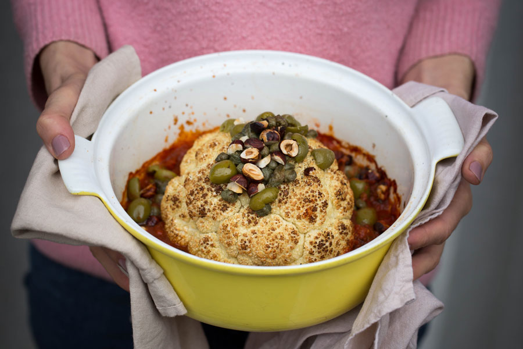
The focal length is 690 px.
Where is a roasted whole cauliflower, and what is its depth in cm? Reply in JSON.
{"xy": [250, 232], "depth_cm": 51.1}
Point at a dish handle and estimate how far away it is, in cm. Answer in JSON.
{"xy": [439, 128], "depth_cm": 54.0}
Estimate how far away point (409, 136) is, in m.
0.553
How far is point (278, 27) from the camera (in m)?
0.642
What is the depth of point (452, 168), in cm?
51.2
